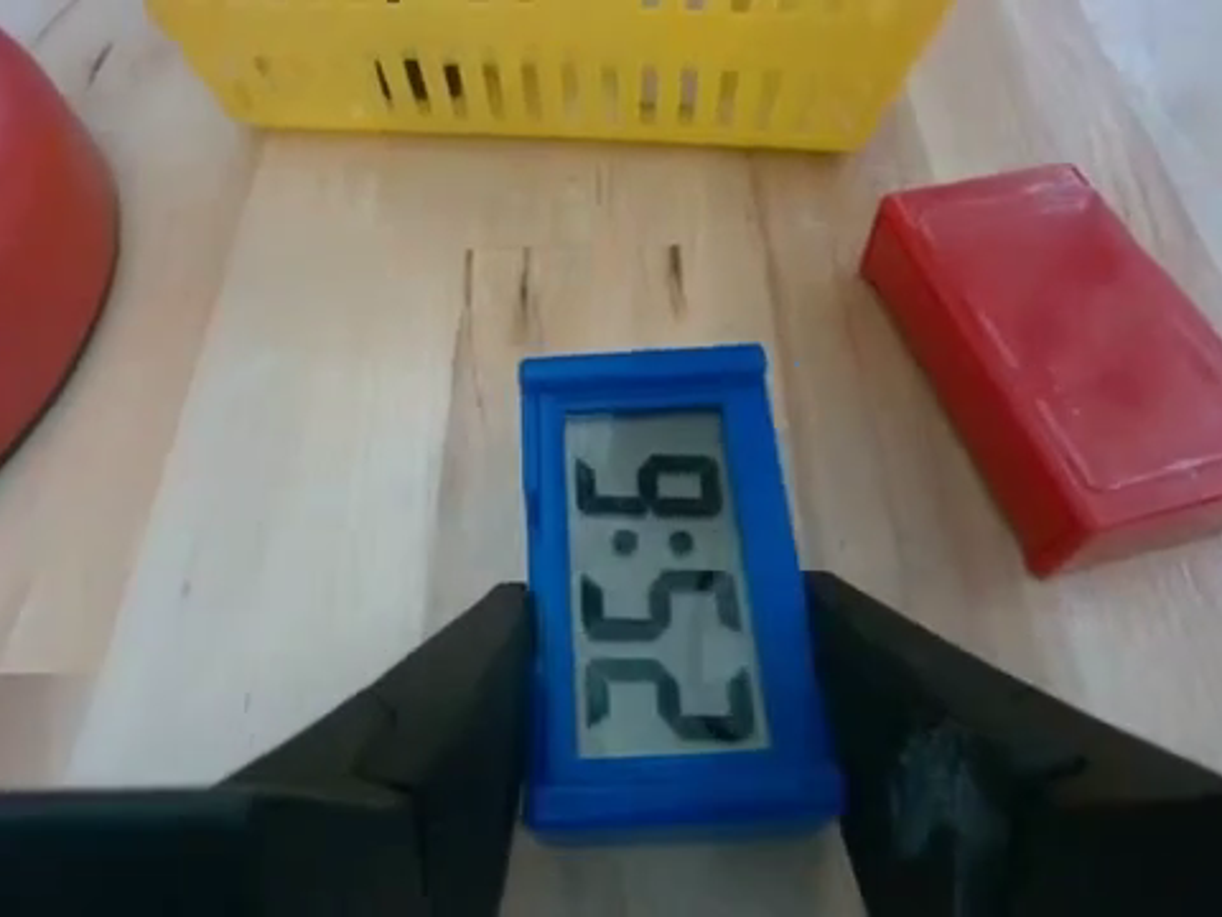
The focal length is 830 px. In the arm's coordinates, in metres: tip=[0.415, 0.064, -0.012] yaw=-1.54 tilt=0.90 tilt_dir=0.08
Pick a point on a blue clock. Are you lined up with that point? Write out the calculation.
Blue clock: pixel (673, 584)
Where the gripper would land if lowered vertically: (672, 610)
Gap right in the image: about 0.000 m
Gap up in the image: about -0.001 m
Image right, in the arm's axes = (cos(yaw), sin(yaw)) = (cos(-1.54), sin(-1.54)) = (0.031, -1.000)
Image up, in the arm's axes = (-sin(yaw), cos(yaw)) = (1.000, 0.031)
Move = gap right * image right + gap up * image up = 0.000 * (0.031, -1.000) + (-0.001) * (1.000, 0.031) = (-0.001, 0.000) m
Goal = tip + move = (0.415, 0.064) + (-0.001, 0.000) = (0.414, 0.064) m
Length of the move = sqrt((-0.001)^2 + 0.000^2) = 0.001 m
Lined up (within 0.02 m)? 0.001 < 0.02, so yes
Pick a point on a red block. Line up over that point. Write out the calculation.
Red block: pixel (1080, 357)
Where the gripper would land if lowered vertically: (672, 610)
Gap right in the image: about 0.055 m
Gap up in the image: about 0.028 m
Image right, in the arm's axes = (cos(yaw), sin(yaw)) = (cos(-1.54), sin(-1.54)) = (0.031, -1.000)
Image up, in the arm's axes = (-sin(yaw), cos(yaw)) = (1.000, 0.031)
Move = gap right * image right + gap up * image up = 0.055 * (0.031, -1.000) + 0.028 * (1.000, 0.031) = (0.030, -0.054) m
Goal = tip + move = (0.415, 0.064) + (0.030, -0.054) = (0.445, 0.010) m
Length of the move = sqrt(0.030^2 + (-0.054)^2) = 0.062 m
Lined up to begin with (within 0.02 m)? 0.062 >= 0.02, so no
